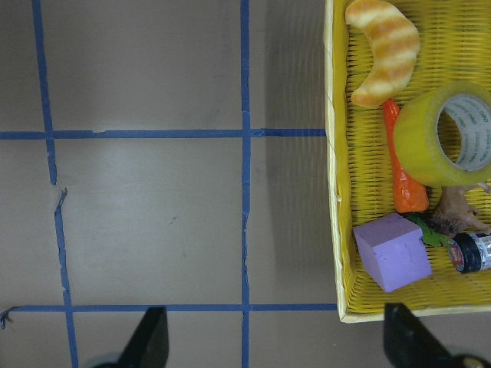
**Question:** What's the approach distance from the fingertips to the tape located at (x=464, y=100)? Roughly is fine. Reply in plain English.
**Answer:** In the pointing direction, the distance still to close between the jaws and the tape located at (x=464, y=100) is 0.23 m.

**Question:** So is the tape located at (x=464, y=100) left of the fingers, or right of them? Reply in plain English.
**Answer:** Relative to the end effector, the tape located at (x=464, y=100) falls on the right.

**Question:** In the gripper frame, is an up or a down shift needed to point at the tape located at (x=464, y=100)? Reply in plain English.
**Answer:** For pointing at the tape located at (x=464, y=100), the required vertical shift in the gripper frame is up.

